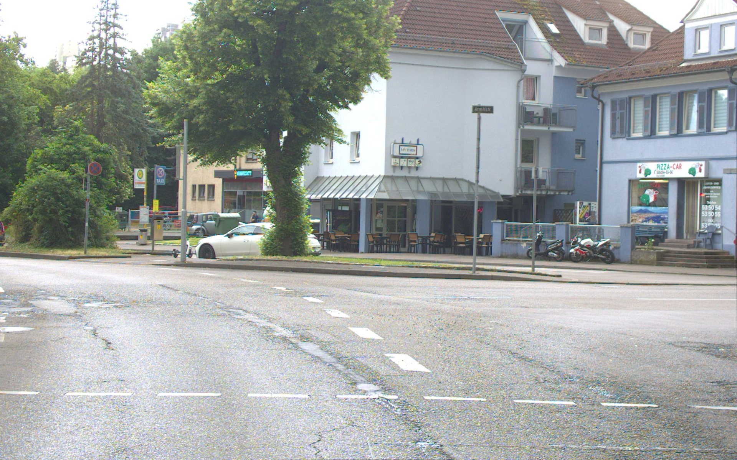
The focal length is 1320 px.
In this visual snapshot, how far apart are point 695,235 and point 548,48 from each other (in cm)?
1461

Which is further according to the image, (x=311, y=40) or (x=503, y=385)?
(x=311, y=40)

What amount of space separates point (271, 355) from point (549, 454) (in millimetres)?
5553

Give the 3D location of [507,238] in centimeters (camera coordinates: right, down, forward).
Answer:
(565, 53, 5242)

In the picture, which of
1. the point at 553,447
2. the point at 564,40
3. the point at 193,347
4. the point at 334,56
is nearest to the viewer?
the point at 553,447

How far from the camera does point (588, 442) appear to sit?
8807 millimetres

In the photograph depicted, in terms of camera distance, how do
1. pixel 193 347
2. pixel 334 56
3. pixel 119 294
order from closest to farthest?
pixel 193 347
pixel 119 294
pixel 334 56

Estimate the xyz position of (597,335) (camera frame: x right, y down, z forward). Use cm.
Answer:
(303, 144, 1723)

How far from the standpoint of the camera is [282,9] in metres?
33.1

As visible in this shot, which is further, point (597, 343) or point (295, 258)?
point (295, 258)

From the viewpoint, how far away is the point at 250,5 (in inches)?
1297

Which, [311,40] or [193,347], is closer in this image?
[193,347]

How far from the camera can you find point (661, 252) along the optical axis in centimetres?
4775

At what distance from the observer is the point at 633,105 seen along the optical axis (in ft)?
176

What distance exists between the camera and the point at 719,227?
161ft

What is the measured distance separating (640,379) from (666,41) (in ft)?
178

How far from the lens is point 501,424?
9.40 m

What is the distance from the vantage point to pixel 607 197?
61686 mm

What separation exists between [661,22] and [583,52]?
7328mm

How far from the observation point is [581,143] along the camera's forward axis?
60920 mm

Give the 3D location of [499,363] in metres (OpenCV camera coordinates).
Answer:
(1.37, 1.40, 13.46)

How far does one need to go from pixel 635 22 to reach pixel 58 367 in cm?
5484

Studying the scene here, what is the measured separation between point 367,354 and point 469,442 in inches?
205
